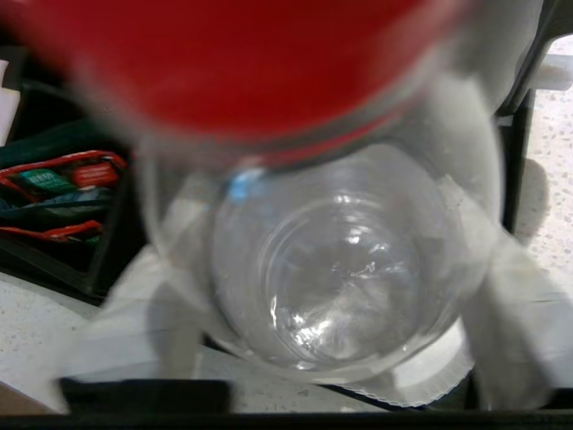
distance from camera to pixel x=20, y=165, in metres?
0.181
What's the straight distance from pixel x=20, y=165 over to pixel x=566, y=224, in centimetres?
27.3
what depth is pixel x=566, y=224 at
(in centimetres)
19.6
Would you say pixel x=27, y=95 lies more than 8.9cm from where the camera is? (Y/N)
Y
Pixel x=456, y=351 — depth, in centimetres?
18.0
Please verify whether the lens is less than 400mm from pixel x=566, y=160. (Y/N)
Y
